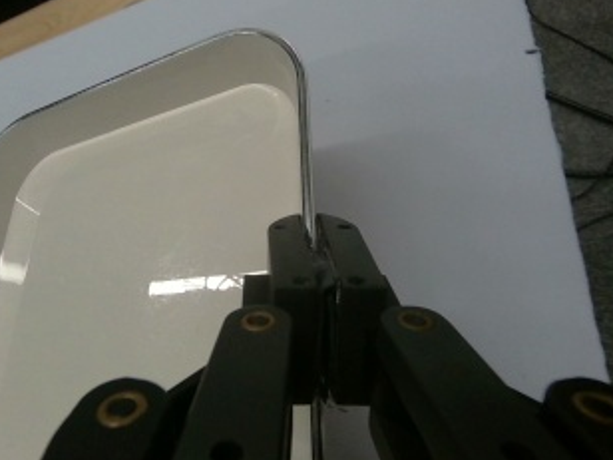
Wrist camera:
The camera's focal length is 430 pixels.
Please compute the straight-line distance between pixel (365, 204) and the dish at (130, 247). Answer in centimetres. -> About 10.2 cm.
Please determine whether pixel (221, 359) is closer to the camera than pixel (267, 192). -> Yes.
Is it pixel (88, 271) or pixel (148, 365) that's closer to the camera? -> Pixel (148, 365).
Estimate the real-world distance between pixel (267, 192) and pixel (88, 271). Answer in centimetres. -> About 9.0 cm.
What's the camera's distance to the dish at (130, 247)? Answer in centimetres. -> About 18.3 cm.
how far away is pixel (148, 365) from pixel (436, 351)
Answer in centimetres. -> About 12.5 cm.
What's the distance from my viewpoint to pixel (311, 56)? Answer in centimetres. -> About 20.1 cm.
